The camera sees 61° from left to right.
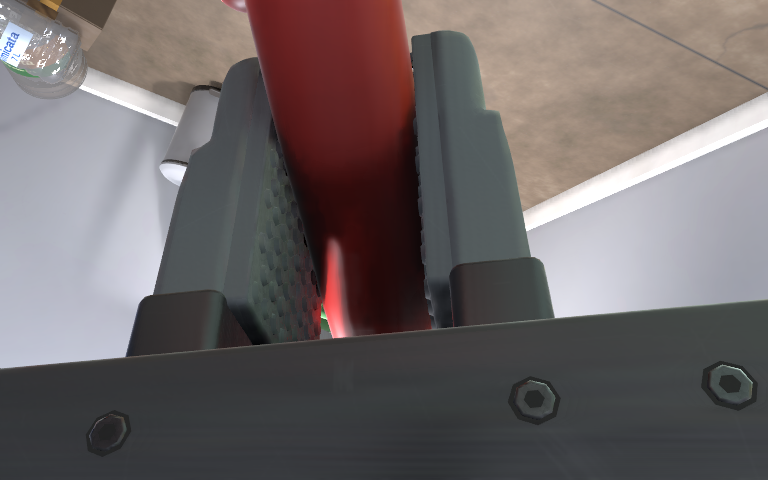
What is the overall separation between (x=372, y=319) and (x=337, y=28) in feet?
0.173

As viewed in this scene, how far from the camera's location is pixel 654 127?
2.010 metres

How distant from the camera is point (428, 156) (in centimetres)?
9.4

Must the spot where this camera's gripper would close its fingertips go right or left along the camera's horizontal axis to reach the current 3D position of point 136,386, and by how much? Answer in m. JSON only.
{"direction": "left", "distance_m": 0.023}

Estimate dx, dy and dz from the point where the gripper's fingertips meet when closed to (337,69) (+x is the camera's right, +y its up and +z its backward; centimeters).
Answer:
(-0.3, 0.1, 3.5)

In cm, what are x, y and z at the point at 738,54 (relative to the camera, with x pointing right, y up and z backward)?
(87.7, 45.9, -161.8)

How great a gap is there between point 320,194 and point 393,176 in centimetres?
1.2

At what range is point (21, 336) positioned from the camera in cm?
247.0

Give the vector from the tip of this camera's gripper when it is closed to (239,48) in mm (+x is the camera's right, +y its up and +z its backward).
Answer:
(-495, 638, -2131)

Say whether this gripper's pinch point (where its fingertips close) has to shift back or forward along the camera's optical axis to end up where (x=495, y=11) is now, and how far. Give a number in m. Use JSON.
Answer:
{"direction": "forward", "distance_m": 1.590}

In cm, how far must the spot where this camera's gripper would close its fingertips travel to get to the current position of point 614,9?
165.9

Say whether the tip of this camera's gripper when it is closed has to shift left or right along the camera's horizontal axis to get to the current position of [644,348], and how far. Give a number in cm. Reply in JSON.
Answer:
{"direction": "right", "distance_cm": 2.9}

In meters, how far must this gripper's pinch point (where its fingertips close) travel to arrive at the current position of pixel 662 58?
1.798

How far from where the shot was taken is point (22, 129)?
8.608 ft

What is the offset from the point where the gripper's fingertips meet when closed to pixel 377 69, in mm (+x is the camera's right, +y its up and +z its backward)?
(3, 2, 34)

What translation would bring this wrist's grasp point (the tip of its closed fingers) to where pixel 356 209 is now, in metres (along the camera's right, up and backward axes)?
(-0.001, -0.018, 0.022)

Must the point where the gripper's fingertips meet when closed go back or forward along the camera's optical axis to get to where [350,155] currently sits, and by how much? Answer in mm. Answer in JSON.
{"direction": "back", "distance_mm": 28}

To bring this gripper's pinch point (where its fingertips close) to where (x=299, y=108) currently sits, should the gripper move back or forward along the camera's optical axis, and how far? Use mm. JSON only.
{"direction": "back", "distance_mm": 31}

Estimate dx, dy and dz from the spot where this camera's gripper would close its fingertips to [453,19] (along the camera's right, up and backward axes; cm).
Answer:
(19.5, 58.2, -166.8)

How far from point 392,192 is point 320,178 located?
12mm
